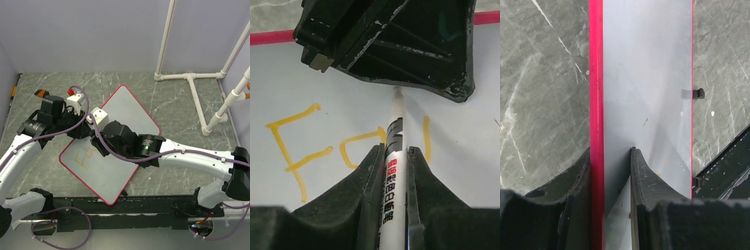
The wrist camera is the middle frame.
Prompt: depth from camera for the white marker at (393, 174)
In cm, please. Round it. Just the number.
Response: 12

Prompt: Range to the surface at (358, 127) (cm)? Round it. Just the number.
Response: 19

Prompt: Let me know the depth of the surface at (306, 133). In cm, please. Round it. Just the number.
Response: 20

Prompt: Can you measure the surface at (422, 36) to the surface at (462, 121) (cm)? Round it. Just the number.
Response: 7

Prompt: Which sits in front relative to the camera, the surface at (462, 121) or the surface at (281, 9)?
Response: surface at (462, 121)

